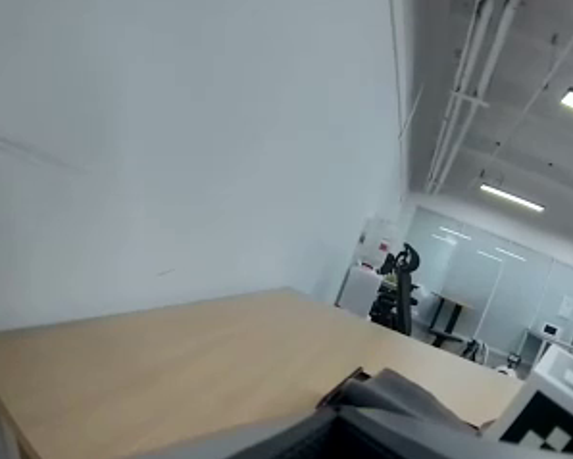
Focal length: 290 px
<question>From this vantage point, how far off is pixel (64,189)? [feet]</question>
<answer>1.1 ft</answer>
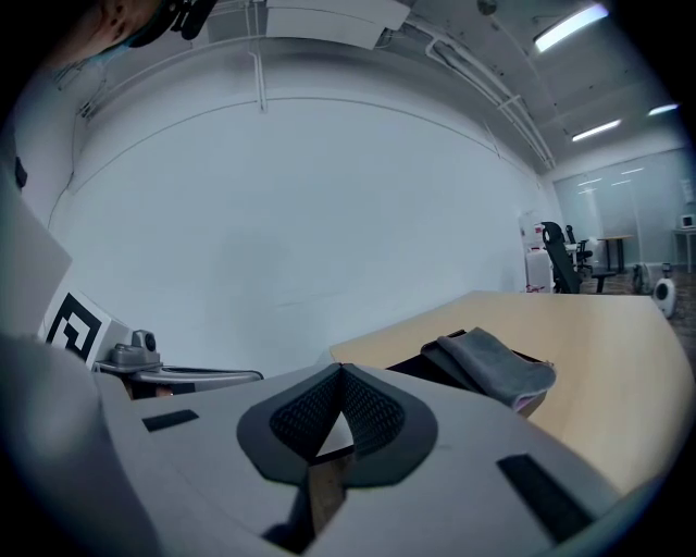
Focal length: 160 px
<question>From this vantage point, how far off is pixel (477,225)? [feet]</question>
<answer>3.2 ft</answer>
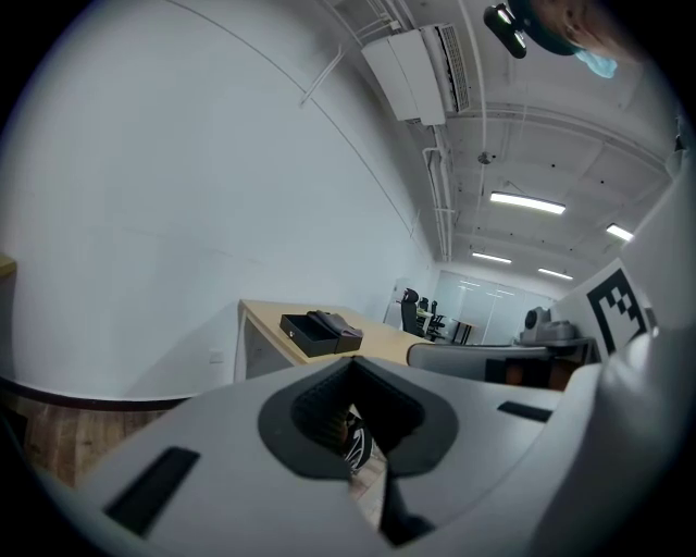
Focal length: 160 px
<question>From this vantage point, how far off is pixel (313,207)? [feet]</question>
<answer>3.4 ft</answer>
